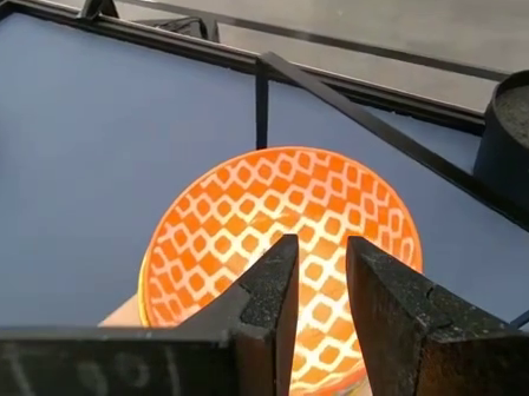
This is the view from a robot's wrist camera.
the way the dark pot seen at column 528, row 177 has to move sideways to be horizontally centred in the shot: left.
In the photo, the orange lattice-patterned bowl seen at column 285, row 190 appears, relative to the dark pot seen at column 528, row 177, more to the left.
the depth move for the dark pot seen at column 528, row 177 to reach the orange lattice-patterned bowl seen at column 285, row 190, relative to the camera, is closer
